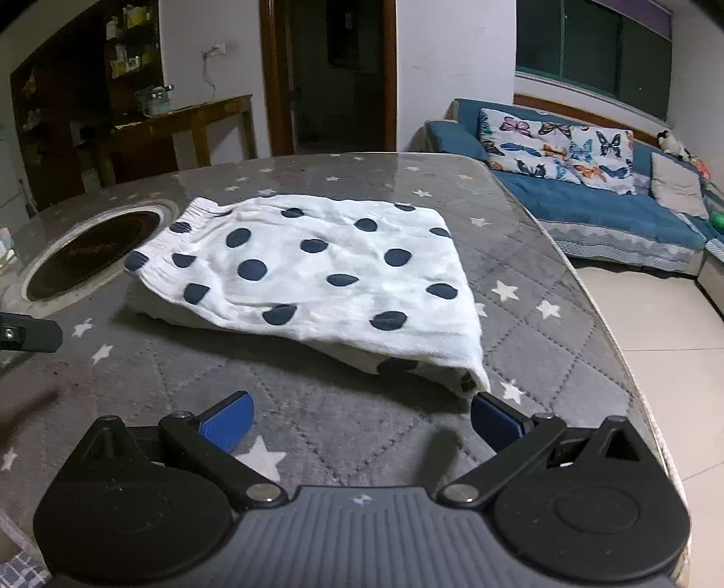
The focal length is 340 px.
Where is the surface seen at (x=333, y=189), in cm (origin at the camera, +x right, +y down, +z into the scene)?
(-3.9, -16.7, 42.8)

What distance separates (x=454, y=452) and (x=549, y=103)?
2.70 metres

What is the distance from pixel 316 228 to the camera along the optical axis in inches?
10.36

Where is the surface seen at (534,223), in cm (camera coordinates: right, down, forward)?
(20.1, -10.7, 34.9)

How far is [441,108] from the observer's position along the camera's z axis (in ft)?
5.97

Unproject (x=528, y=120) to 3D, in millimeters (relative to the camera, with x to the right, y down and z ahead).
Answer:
(1006, -1177, 1616)

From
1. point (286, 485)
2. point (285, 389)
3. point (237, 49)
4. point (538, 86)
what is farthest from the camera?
point (538, 86)

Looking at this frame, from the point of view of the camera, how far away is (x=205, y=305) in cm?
19.2

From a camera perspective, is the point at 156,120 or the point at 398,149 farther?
the point at 398,149

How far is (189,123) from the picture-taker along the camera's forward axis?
1297 millimetres

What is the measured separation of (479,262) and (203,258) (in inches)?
8.96

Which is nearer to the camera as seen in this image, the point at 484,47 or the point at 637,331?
the point at 637,331

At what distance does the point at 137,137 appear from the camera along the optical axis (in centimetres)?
131.4

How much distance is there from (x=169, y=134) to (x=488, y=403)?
72.84 inches

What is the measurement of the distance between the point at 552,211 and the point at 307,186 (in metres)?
1.32

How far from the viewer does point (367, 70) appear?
80.16 inches

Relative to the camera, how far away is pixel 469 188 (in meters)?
0.43

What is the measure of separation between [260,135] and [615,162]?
2.42m

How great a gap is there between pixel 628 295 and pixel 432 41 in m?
1.82

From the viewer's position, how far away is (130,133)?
1295 mm

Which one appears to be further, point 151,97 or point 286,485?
point 151,97

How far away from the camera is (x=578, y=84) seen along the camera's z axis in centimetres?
194.0

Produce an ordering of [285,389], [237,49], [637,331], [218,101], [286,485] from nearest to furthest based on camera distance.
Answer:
1. [286,485]
2. [285,389]
3. [637,331]
4. [218,101]
5. [237,49]
